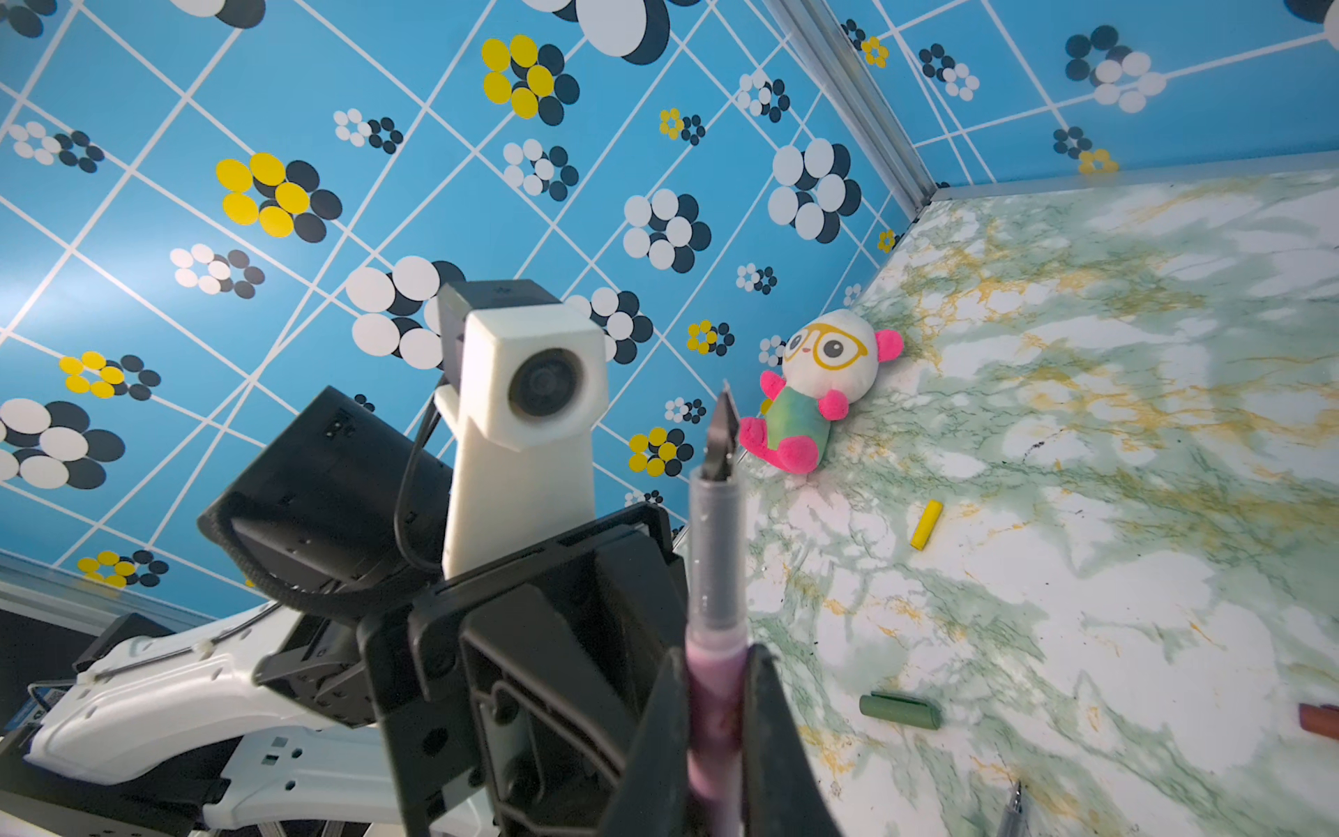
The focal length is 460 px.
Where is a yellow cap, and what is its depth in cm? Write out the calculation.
Position in the image: (925, 524)
Endpoints: (915, 548), (937, 501)
Apparent size = √((937 - 915)² + (548 - 501)²) = 52 px
True size ≈ 4.2 cm
Distance from the camera = focal length × true size / apparent size = 460 × 4.2 / 52 = 37.2 cm
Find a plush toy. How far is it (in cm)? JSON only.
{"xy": [817, 392], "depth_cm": 51.7}
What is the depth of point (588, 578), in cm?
14.9
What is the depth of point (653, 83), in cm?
55.3
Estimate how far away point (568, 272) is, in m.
0.584
